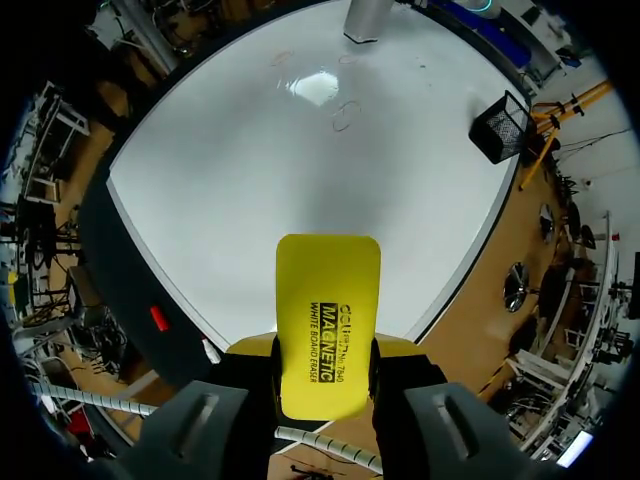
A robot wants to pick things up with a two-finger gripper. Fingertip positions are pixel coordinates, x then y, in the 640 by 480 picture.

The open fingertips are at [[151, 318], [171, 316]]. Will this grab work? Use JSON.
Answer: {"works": false, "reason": "slips"}

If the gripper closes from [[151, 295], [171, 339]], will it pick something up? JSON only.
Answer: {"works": true}

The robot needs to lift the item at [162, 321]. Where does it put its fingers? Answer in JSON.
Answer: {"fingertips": [[151, 298], [169, 337]]}

